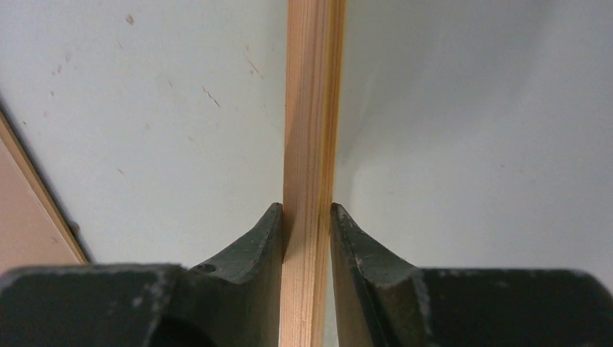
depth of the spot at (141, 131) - 17.8cm
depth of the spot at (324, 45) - 11.4cm
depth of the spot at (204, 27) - 15.3cm
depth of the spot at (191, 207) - 18.7cm
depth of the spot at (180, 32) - 15.6cm
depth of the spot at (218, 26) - 15.1cm
